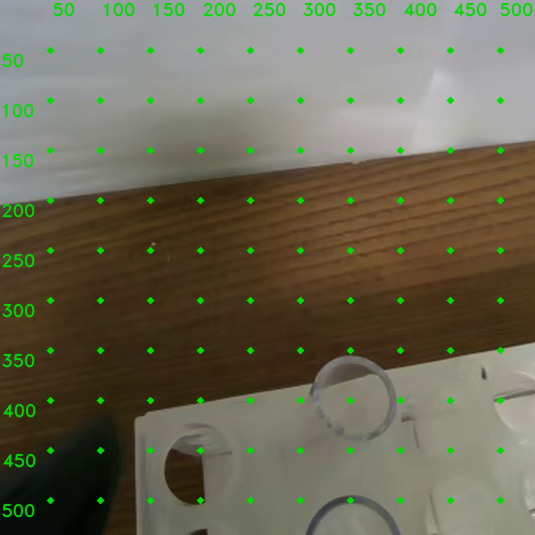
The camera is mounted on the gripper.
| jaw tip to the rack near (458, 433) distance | 5 cm |
